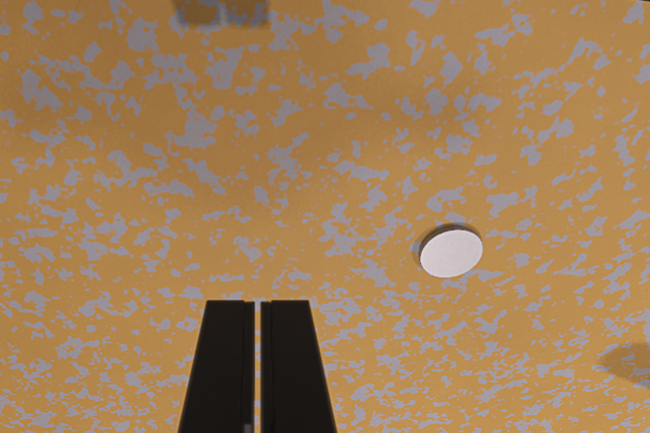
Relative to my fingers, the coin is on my right.
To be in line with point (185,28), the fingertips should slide 18 millimeters to the left.
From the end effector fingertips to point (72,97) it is 81 millimeters.
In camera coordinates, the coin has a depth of 163 millimeters.
